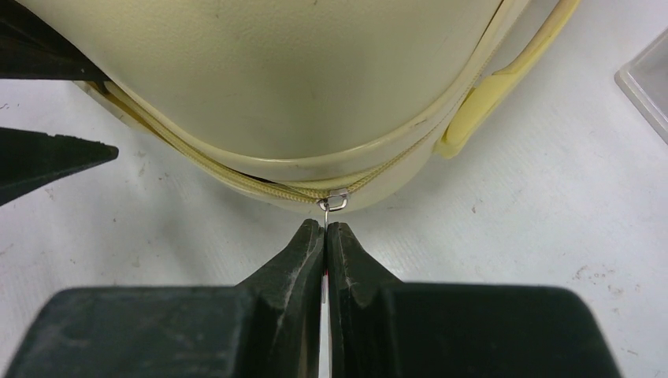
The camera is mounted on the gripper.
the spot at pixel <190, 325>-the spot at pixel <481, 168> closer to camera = the spot at pixel <190, 325>
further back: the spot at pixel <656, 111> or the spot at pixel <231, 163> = the spot at pixel <656, 111>
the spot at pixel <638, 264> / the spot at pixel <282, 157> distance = 256mm
